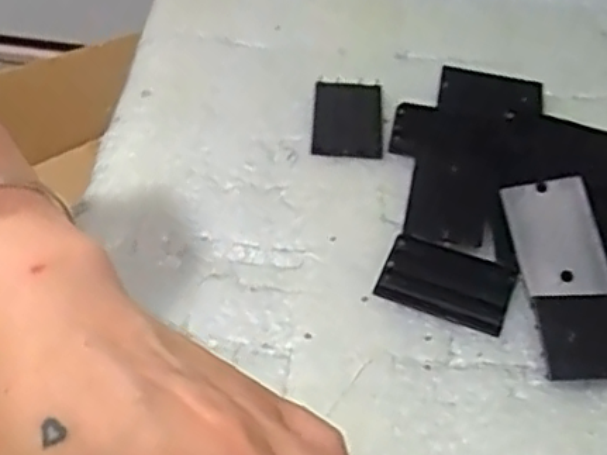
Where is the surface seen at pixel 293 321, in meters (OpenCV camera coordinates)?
(-0.004, 0.039, 0.334)

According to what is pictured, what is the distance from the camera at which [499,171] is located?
1.220 ft

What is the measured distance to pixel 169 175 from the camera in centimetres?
37.9

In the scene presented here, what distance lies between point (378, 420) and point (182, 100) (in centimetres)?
20.2

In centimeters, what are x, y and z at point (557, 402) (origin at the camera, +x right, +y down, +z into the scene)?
(9.8, 6.8, 31.1)

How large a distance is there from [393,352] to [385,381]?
0.046ft

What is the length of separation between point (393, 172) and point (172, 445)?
0.208 metres

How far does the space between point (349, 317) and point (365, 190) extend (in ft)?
0.242

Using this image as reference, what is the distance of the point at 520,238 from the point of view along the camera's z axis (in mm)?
351

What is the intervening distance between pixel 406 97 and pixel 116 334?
0.764ft

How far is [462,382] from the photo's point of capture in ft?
1.048

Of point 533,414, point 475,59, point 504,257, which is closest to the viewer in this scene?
point 533,414

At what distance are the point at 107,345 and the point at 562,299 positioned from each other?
0.189 meters

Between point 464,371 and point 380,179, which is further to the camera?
point 380,179

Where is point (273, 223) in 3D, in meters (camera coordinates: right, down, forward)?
(-0.013, -0.002, 0.368)

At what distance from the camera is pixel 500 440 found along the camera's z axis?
0.987ft

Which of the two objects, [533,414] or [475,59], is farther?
[475,59]

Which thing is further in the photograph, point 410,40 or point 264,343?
point 410,40

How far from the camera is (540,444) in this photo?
298 mm

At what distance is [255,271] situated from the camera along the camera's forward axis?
350 mm

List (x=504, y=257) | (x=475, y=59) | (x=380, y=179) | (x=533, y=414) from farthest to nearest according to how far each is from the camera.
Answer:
(x=475, y=59)
(x=380, y=179)
(x=504, y=257)
(x=533, y=414)

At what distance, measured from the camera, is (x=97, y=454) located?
218mm

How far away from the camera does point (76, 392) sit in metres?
0.228
